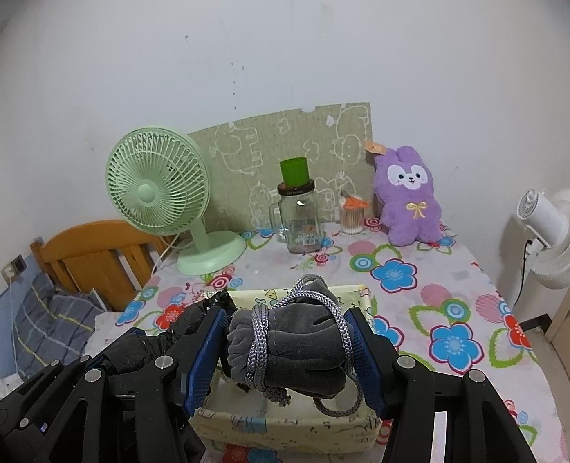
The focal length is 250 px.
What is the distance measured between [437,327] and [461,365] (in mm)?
69

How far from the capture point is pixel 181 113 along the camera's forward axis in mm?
533

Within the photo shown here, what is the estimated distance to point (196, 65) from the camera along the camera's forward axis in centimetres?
47.4

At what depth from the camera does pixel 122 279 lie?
0.776m

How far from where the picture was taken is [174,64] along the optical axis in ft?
1.546

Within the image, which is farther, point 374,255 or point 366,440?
point 374,255

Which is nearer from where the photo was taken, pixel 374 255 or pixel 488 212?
pixel 374 255

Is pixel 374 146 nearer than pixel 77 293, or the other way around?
pixel 374 146

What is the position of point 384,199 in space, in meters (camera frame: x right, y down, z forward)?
(0.205, -0.067, 0.489)

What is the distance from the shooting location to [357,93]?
47.8 cm

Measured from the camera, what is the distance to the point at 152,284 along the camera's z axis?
50.8cm

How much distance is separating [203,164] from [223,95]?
23.4 centimetres

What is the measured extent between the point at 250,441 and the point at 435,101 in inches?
27.01

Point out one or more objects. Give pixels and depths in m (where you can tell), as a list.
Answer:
- white fan (560,234)
- floral tablecloth (450,336): 0.257 m
- purple plush rabbit (409,197): 0.447 m

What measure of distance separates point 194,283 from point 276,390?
0.430 m

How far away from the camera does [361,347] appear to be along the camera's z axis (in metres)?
0.085

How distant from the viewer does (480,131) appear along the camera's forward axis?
1.509 ft

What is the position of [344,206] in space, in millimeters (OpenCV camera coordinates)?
(119, -51, 495)
